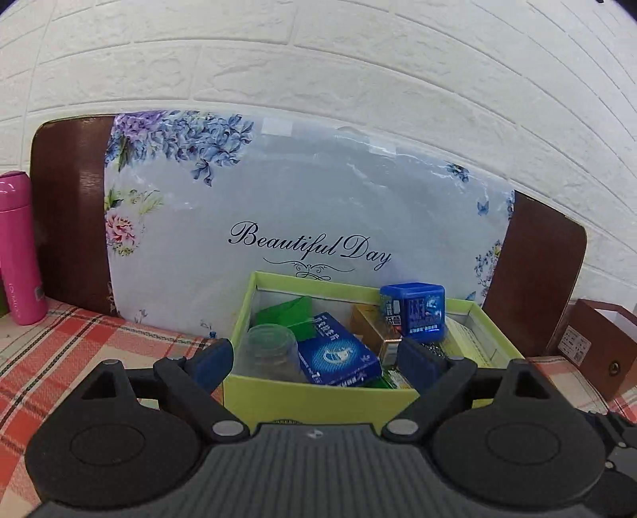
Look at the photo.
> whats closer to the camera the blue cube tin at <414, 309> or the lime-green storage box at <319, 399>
the lime-green storage box
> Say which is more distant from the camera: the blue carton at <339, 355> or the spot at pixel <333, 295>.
the spot at pixel <333, 295>
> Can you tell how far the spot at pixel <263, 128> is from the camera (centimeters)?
26 centimetres
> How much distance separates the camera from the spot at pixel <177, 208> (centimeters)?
28 centimetres
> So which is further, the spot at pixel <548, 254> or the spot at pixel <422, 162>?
the spot at pixel <548, 254>
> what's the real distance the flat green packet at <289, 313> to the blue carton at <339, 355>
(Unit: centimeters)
7 centimetres
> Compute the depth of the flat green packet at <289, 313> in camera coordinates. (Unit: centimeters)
29 centimetres
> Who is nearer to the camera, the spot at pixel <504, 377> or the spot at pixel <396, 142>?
the spot at pixel <504, 377>
